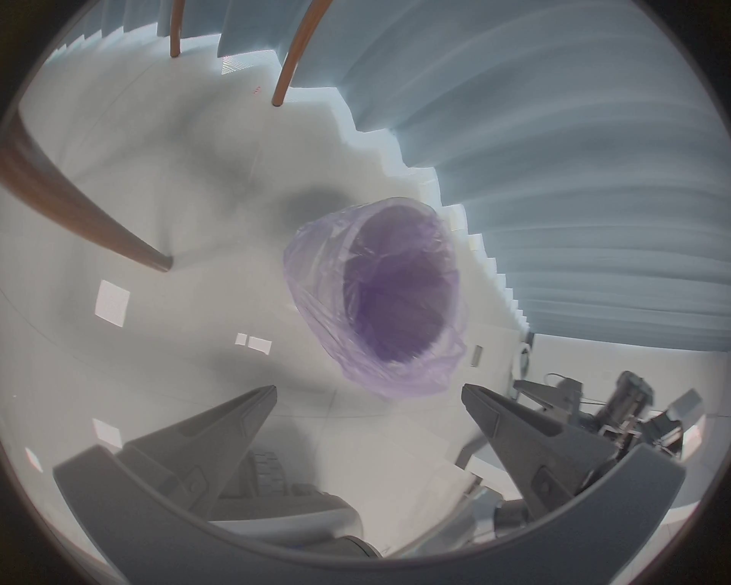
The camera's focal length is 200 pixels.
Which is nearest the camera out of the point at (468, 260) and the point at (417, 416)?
The point at (417, 416).
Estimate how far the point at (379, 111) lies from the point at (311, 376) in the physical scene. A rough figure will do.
About 25 inches.
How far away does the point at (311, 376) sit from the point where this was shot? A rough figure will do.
About 17 inches.
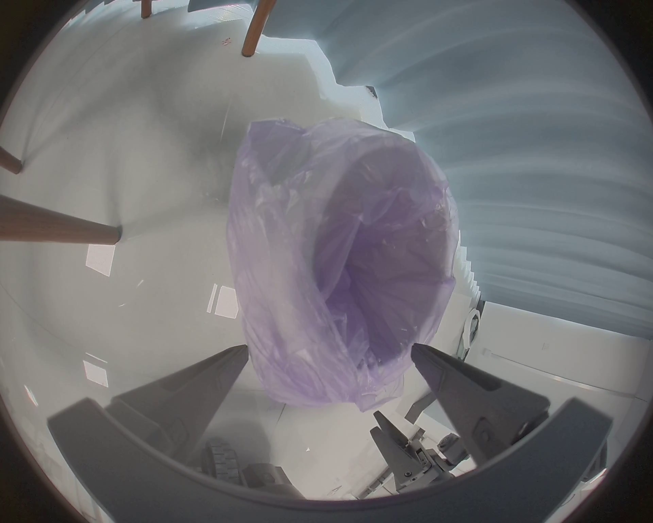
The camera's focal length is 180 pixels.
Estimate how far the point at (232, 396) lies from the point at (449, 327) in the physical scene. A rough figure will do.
About 52 inches.
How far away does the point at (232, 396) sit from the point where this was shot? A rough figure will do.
About 12 inches.
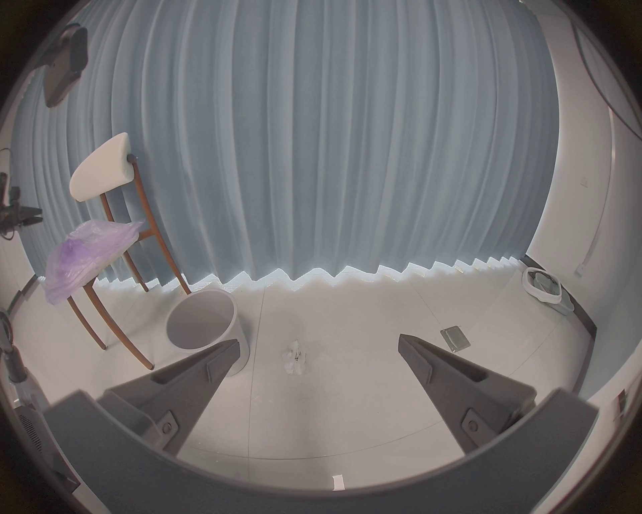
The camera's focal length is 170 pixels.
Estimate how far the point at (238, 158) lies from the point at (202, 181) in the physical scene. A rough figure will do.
About 7 inches.
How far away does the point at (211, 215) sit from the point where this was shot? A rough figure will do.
About 25 inches.
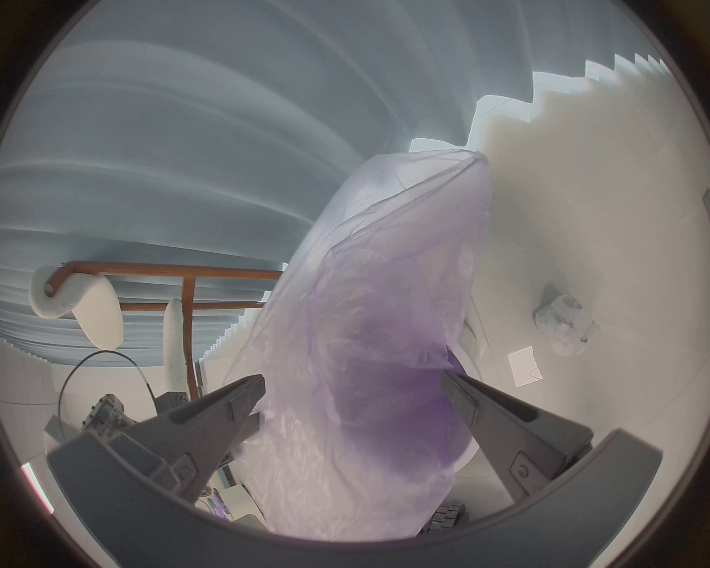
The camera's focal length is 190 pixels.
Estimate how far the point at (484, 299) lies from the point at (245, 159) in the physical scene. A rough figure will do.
About 20 inches.
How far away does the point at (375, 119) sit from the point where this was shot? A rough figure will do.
About 11 inches.
